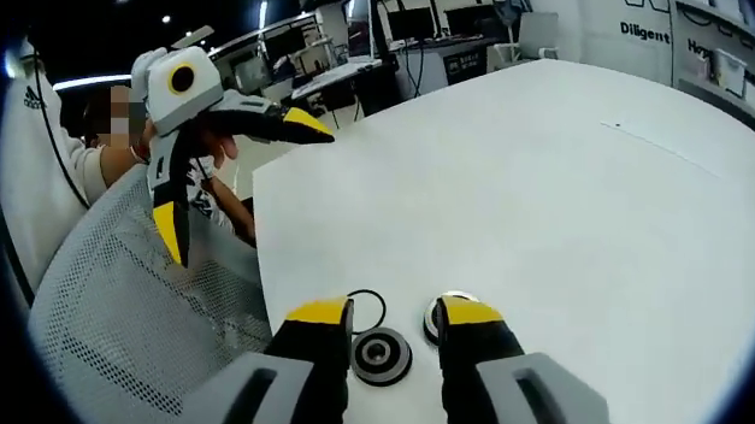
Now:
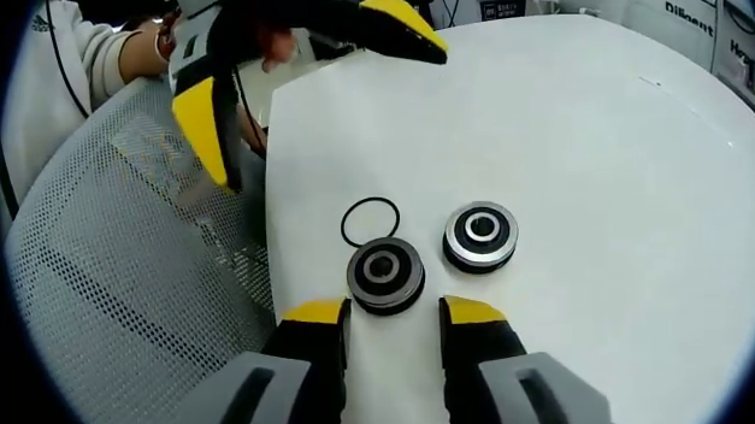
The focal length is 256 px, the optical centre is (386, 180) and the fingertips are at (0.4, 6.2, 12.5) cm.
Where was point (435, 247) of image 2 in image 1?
[417, 330]
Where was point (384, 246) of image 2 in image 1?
[376, 335]
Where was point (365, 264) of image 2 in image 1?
[363, 350]
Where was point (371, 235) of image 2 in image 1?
[364, 325]
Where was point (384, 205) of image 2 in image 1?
[372, 296]
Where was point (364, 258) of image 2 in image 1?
[361, 345]
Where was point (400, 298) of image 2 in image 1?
[394, 374]
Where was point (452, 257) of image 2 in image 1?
[432, 337]
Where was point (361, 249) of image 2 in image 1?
[358, 338]
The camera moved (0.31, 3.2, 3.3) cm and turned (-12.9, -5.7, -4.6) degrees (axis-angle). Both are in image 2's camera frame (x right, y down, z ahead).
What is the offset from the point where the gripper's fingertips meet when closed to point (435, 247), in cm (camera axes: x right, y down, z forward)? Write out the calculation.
Same point in image 1: (417, 330)
Lens distortion: too large to triangulate
Depth: about 15.1 cm
Right of the camera: about 3.0 cm
Down from the camera: about 4.1 cm
From the fingertips = (right, down, depth) - fingertips = (3.0, 4.1, 15.1) - (0.4, 6.2, 12.5) = (2.6, -2.1, 2.6) cm
Between the fingers? no
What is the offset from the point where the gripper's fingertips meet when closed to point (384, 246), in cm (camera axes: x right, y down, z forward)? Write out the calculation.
Same point in image 1: (376, 335)
Lens distortion: too large to triangulate
Depth: about 14.0 cm
Right of the camera = (x - centre x) * depth / focal length = (384 - 386) * 14.0 / 256 = -0.1 cm
Down from the camera = (y - centre y) * depth / focal length = (246 - 180) * 14.0 / 256 = 3.6 cm
From the fingertips = (right, down, depth) - fingertips = (-0.1, 3.6, 14.0) - (0.4, 6.2, 12.5) = (-0.5, -2.6, 1.5) cm
Between the fingers? no
